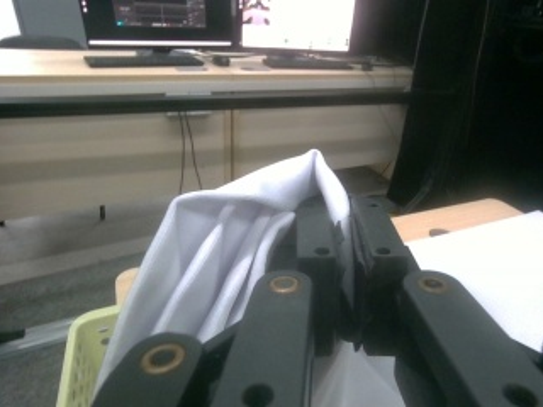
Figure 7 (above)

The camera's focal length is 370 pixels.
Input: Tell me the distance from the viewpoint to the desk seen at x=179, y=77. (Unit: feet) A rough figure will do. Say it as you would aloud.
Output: Four feet
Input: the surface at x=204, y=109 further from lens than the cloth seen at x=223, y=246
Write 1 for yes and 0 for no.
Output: 1
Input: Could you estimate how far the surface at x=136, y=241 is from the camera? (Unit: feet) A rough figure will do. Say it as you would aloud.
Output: Five feet
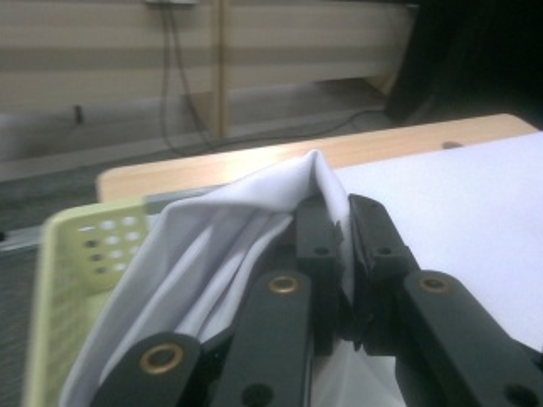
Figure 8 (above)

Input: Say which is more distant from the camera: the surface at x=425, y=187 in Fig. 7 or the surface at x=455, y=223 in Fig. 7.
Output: The surface at x=425, y=187 in Fig. 7
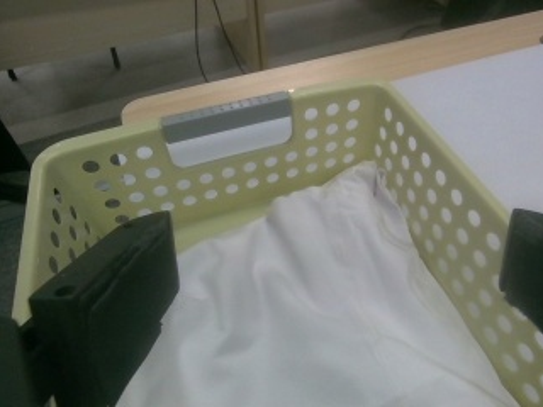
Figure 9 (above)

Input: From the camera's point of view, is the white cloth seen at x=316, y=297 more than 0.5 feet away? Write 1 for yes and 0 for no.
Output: 1
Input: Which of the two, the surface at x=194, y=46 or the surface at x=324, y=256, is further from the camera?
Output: The surface at x=194, y=46
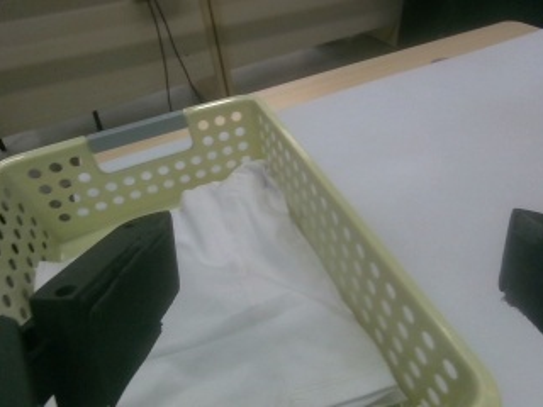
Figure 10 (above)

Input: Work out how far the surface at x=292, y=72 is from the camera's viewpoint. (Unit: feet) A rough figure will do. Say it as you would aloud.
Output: Six feet
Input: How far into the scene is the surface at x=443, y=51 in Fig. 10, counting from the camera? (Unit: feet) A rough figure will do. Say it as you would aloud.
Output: Two feet
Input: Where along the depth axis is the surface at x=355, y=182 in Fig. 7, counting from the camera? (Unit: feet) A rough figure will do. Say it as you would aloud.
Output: Seven feet
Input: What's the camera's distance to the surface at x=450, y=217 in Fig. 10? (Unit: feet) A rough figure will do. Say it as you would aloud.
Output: One foot
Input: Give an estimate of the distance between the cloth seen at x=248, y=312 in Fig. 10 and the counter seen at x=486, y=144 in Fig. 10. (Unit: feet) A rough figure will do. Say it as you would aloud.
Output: One foot
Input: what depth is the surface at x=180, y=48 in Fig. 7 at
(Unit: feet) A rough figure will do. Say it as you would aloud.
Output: Five feet
